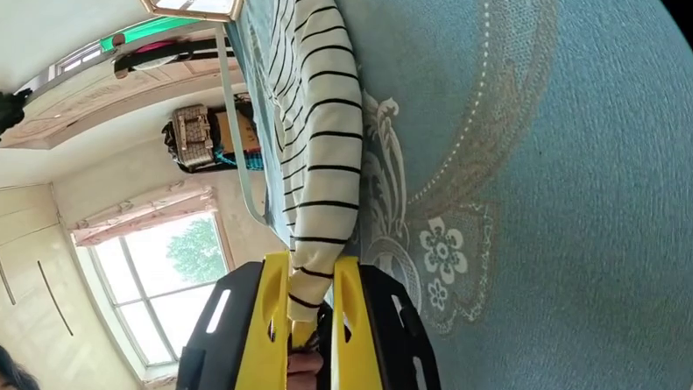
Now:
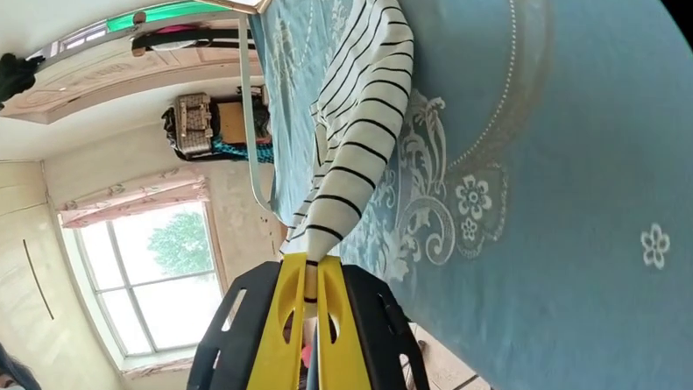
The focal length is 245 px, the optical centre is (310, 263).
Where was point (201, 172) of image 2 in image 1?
[207, 182]
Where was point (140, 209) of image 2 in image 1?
[150, 224]
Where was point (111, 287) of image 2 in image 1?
[129, 300]
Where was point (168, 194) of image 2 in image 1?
[177, 206]
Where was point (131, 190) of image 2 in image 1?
[140, 205]
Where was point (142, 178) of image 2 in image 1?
[149, 192]
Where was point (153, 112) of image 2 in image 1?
[153, 127]
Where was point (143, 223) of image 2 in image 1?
[155, 237]
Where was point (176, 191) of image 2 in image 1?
[184, 203]
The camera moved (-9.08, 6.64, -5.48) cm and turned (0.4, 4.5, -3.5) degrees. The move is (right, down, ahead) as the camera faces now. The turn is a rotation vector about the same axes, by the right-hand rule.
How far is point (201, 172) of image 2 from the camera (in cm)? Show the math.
Match in image 1: (207, 182)
Lens distortion: too large to triangulate
Depth by eye: about 320.3 cm
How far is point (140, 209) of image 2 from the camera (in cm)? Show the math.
Match in image 1: (150, 224)
Lens distortion: too large to triangulate
Depth by eye: about 303.9 cm
